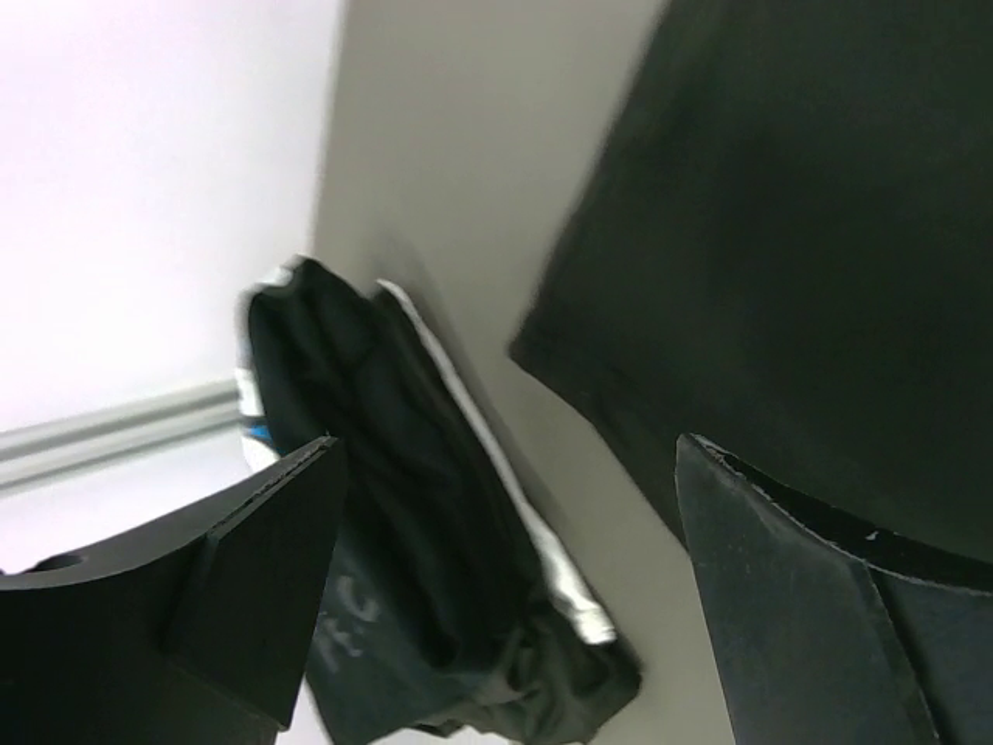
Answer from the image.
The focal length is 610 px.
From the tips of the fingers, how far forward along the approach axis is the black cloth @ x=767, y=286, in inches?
1.3 inches.
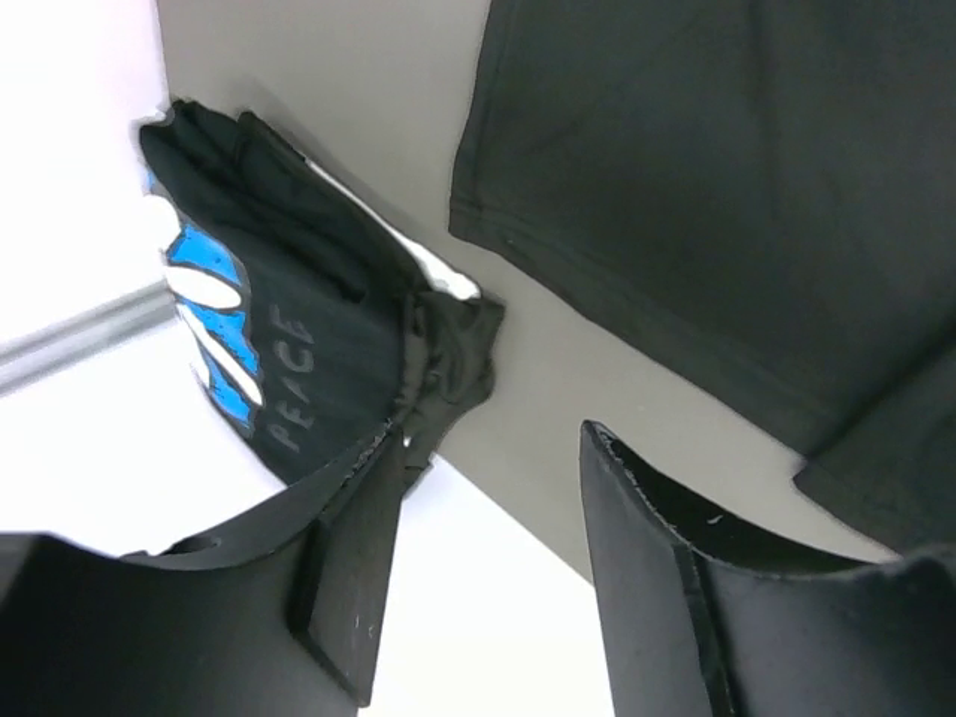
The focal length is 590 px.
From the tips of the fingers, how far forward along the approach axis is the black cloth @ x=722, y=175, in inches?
4.4 inches.
